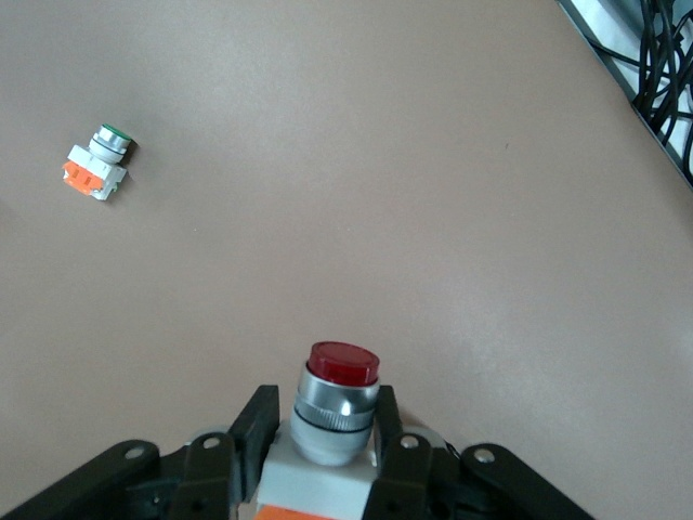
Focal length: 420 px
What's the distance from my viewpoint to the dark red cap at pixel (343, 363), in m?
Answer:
0.133m
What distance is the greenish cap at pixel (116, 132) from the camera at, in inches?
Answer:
14.6in
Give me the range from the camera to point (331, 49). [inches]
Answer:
15.2in
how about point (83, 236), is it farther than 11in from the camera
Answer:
Yes
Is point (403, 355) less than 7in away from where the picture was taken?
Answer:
No
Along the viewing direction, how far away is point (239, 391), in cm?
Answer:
42.9cm
